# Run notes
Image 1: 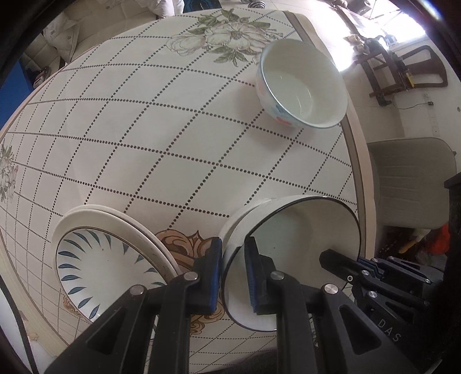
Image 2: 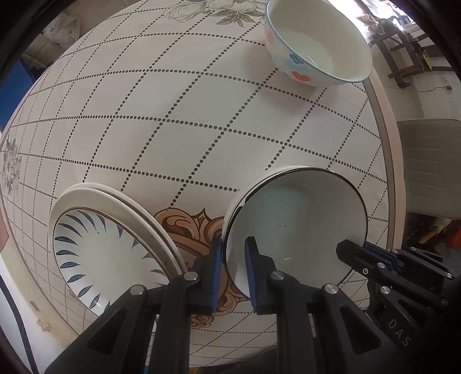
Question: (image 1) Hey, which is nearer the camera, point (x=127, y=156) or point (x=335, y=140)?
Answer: point (x=127, y=156)

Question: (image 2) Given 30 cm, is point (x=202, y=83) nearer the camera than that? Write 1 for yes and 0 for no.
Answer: 1

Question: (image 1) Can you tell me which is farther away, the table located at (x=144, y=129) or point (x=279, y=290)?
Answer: the table located at (x=144, y=129)

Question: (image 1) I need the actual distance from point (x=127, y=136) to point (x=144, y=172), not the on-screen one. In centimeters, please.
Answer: 4.9 cm

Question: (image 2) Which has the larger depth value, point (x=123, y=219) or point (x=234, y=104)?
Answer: point (x=234, y=104)

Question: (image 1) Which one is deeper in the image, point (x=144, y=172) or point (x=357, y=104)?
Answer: point (x=357, y=104)

